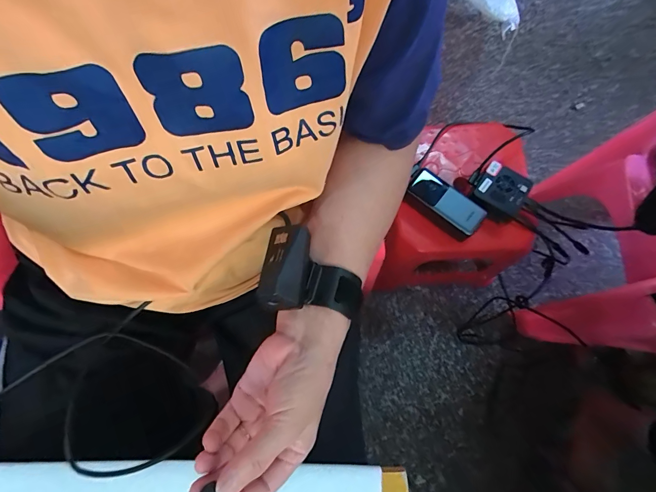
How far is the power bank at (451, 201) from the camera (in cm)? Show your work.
Edges: (410, 181), (477, 229)
Real span ≈ 14.9 cm
Span in pixels = √((477 - 410)² + (229 - 181)²) = 82 px
Focal length ≈ 350 px
Depth = focal length × real span / span in pixels = 350 × 14.9 / 82 = 63.6 cm
